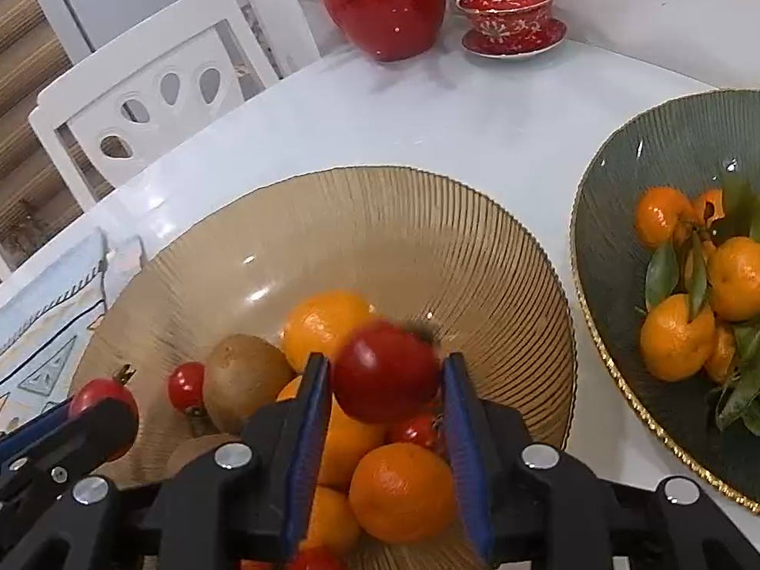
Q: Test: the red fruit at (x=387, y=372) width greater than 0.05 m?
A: no
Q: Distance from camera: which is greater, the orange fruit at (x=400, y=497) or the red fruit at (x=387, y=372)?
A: orange fruit
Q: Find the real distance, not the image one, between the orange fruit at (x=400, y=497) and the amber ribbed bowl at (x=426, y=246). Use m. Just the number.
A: 0.142
